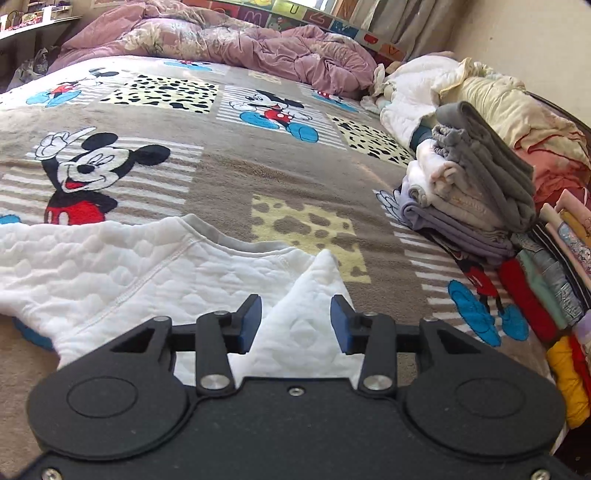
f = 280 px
i need the depth for the point at (490,321)

about 32.3 cm

Compare the depth of the point at (405,219) and the point at (427,126). Which is farther?

the point at (427,126)

Of the two, the point at (282,65) and the point at (384,186), which is closest to the camera?

the point at (384,186)

